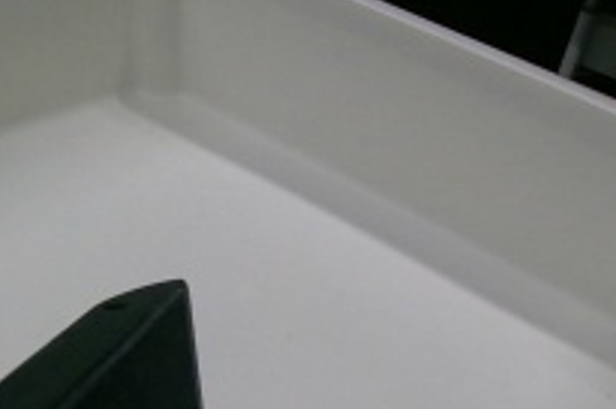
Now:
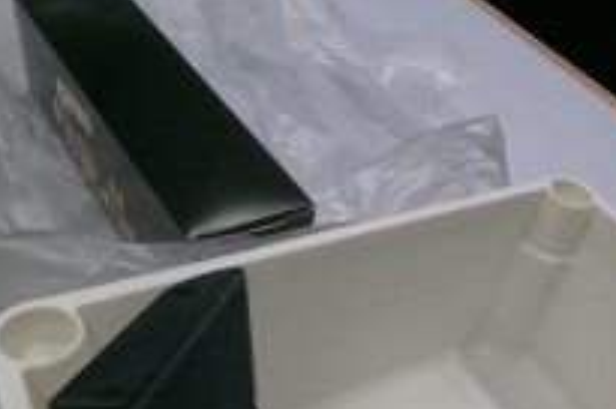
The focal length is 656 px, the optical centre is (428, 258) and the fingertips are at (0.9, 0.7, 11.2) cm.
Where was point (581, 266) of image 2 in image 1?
out of view
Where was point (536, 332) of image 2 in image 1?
[181, 64]
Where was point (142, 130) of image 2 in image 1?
out of view
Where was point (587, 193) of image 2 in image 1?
out of view
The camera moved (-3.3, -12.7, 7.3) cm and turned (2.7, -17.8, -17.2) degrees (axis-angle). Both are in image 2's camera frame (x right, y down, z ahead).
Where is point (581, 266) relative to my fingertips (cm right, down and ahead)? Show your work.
Same point in image 1: out of view, so can't triangulate
Estimated depth ~ 24.8 cm
Right of the camera = (x - centre x) * depth / focal length = (581 - 428) * 24.8 / 656 = 5.8 cm
Down from the camera = (y - centre y) * depth / focal length = (266 - 258) * 24.8 / 656 = 0.3 cm
From the fingertips = (right, down, depth) - fingertips = (5.8, 0.3, 24.8) - (0.9, 0.7, 11.2) = (4.9, -0.4, 13.6) cm
Would closing now pinch that exact spot? no
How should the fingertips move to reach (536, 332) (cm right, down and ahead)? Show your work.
Same point in image 1: (181, 64)
Lens distortion: small
Without the rotation = (181, 64) rotated by (-2.7, 17.8, 17.2) degrees = (453, 75)
Shift in y = 75 - 332 = -257 px
Pixels from centre = 75 - 258 = -183 px
Depth = (focal length * move down - pixels from centre * move ahead) / shift = (656 * (-12.7) - (-183) * 7.3) / (-257) = (-8331.2 - (-1335.9)) / (-257) = -6995.3 / (-257) = 27.2 cm
Right of the camera = (x - centre x) * depth / focal length = (536 - 428) * 27.2 / 656 = 4.5 cm
Down from the camera = (y - centre y) * depth / focal length = (332 - 258) * 27.2 / 656 = 3.1 cm
From the fingertips = (right, down, depth) - fingertips = (4.5, 3.1, 27.2) - (0.9, 0.7, 11.2) = (3.6, 2.4, 16.0) cm
Would closing now pinch that exact spot? no
